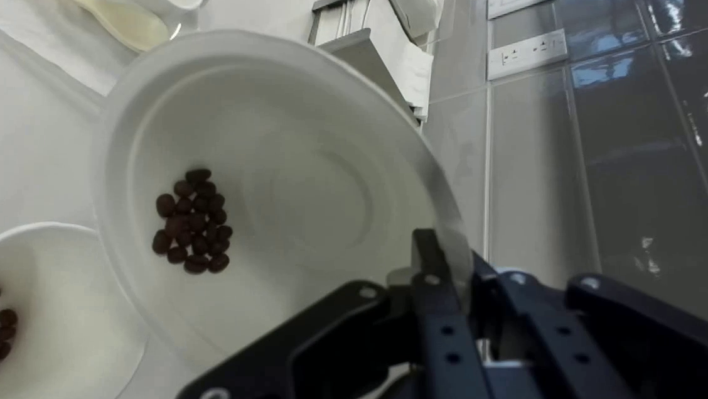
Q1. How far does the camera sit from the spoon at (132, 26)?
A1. Roughly 36.7 centimeters.

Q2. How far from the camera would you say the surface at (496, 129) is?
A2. Roughly 63.3 centimeters.

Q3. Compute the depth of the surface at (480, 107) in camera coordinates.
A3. Roughly 67.7 centimeters.

